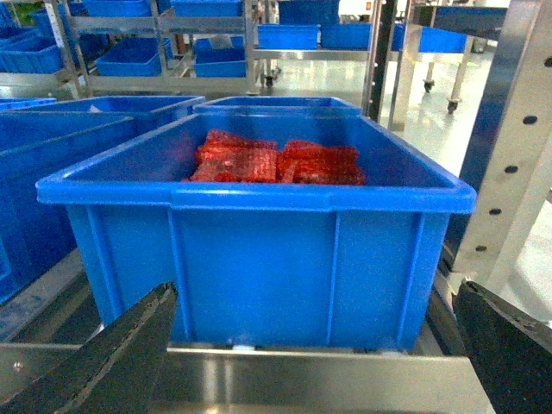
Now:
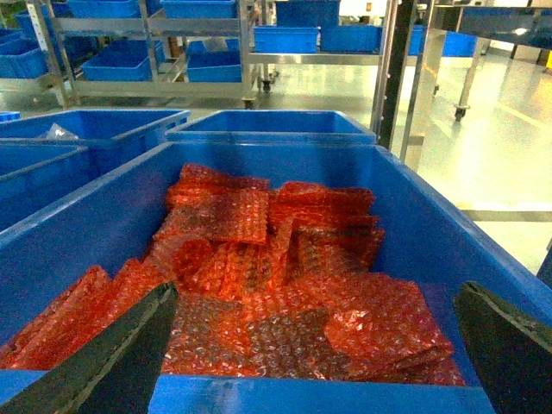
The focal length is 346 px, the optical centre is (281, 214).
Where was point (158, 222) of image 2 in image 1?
[191, 171]
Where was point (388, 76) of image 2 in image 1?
[375, 65]
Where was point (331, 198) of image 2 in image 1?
[324, 153]
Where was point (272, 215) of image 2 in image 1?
[280, 165]
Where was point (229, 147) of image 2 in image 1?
[245, 117]
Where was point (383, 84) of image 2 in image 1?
[371, 71]
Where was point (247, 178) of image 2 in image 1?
[259, 141]
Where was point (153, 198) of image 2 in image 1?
[188, 152]
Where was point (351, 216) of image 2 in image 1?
[340, 167]
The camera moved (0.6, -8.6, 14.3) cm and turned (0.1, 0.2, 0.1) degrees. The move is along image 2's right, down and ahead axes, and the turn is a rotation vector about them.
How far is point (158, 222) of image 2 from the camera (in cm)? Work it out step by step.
Same point in image 1: (191, 171)
Lens distortion: small
Without the rotation = (191, 171) rotated by (-0.1, -0.2, -0.1) degrees = (190, 172)
Parallax in y = 172 - 222 = -50 px
Pixels from centre = 172 - 214 = -42 px
Depth = (focal length * move down - pixels from centre * move ahead) / parallax = (346 * (-8.6) - (-42) * 14.3) / (-50) = (-2975.6 - (-600.6)) / (-50) = -2375 / (-50) = 47.5 cm
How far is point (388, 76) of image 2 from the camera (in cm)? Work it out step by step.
Same point in image 1: (375, 65)
Lens distortion: small
Without the rotation = (375, 65) rotated by (-0.1, -0.2, -0.1) degrees = (373, 66)
Parallax in x = 373 - 388 = -15 px
Pixels from centre = 373 - 281 = 92 px
Depth = (focal length * move right - pixels from centre * move ahead) / parallax = (346 * 0.6 - 92 * 14.3) / (-15) = (207.6 - 1315.6) / (-15) = -1108 / (-15) = 73.9 cm
